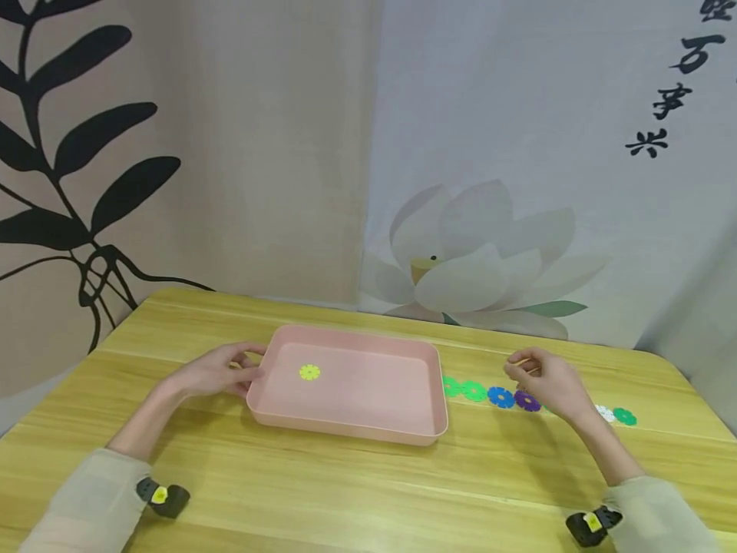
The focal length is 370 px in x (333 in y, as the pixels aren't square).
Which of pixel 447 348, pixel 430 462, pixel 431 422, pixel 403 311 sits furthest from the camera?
pixel 403 311

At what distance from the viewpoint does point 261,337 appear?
622mm

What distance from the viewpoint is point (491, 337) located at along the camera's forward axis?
0.70 metres

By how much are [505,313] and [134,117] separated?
2.269ft

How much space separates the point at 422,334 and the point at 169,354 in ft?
1.40

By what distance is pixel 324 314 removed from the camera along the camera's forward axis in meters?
0.70

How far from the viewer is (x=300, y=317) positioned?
68.5cm

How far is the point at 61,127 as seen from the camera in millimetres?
448

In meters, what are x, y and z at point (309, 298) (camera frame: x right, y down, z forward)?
(-0.112, 0.046, 0.699)

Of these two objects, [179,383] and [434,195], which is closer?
[179,383]

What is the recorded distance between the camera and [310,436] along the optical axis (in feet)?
1.57

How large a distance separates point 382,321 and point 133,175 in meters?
0.49

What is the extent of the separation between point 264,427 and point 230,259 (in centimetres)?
32.7

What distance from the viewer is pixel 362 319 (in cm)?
69.7

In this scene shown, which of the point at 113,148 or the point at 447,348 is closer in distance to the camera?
the point at 113,148

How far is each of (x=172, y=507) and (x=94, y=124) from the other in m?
0.52

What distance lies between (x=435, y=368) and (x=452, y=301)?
161 millimetres

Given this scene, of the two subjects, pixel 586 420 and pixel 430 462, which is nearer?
pixel 586 420

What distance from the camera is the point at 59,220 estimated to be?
48.8 centimetres

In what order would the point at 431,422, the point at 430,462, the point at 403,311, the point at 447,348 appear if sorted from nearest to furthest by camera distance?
1. the point at 430,462
2. the point at 431,422
3. the point at 447,348
4. the point at 403,311

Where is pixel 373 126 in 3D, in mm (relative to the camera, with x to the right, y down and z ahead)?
(7, -222, 491)

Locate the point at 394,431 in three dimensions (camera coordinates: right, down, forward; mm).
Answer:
(34, 228, 488)

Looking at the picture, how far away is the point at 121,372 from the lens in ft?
1.73
